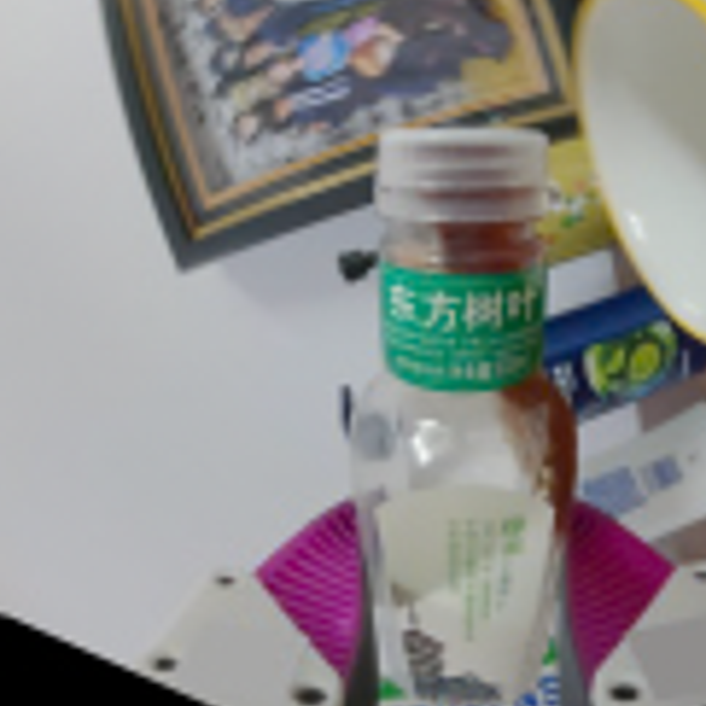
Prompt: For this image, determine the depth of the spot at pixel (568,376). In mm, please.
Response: 265 mm.

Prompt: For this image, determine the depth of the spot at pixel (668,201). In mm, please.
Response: 132 mm.

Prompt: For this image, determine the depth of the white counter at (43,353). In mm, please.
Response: 499 mm.

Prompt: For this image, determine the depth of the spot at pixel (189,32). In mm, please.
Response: 324 mm.

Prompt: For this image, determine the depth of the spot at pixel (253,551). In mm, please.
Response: 583 mm.

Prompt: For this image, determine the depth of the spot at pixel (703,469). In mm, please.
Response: 253 mm.

